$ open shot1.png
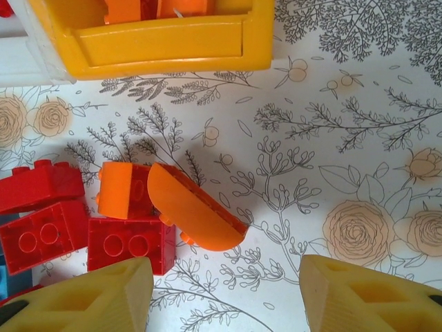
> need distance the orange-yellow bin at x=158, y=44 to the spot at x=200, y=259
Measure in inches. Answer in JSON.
{"value_in": 5.1}
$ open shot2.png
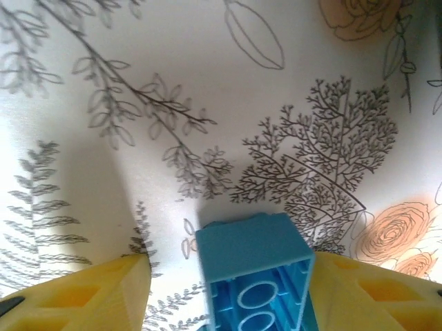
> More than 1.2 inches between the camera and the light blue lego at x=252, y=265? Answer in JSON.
{"value": true}
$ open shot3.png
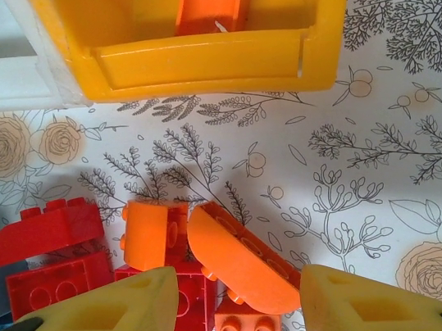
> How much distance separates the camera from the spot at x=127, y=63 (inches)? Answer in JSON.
{"value_in": 5.7}
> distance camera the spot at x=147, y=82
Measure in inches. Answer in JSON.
{"value_in": 5.9}
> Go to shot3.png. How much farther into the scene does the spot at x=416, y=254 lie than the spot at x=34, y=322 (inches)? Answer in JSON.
{"value_in": 3.5}
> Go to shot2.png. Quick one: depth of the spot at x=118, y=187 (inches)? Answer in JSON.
{"value_in": 3.0}
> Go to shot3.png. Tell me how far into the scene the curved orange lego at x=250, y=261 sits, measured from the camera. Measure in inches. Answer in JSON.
{"value_in": 5.5}
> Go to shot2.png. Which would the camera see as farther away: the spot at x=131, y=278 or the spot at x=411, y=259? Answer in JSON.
{"value": "spot at x=411, y=259"}
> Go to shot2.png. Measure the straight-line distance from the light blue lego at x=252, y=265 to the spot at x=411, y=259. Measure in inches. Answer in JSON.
{"value_in": 4.5}
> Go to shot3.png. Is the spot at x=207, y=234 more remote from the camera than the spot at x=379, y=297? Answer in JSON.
{"value": true}
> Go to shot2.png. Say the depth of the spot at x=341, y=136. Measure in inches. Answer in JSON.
{"value_in": 3.4}
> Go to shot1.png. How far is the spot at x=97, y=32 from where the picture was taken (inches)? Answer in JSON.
{"value_in": 5.7}
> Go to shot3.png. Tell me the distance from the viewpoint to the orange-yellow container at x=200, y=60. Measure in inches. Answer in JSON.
{"value_in": 5.5}
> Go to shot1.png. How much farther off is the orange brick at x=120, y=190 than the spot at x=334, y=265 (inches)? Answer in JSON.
{"value_in": 2.7}
